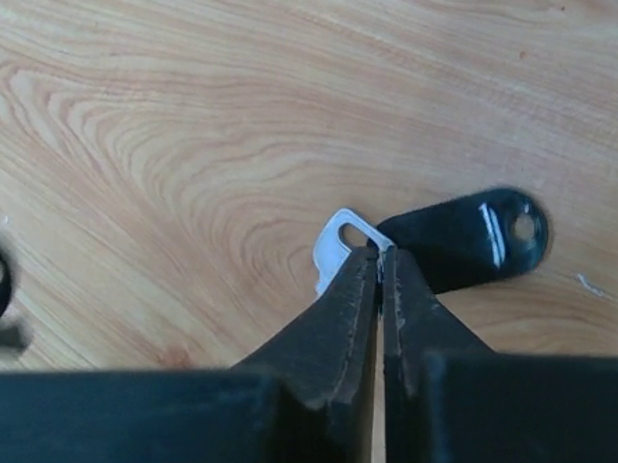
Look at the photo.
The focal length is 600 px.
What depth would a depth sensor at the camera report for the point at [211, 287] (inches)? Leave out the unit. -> 7.4
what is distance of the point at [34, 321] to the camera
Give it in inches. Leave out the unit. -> 9.1
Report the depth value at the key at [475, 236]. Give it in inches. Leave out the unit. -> 5.6
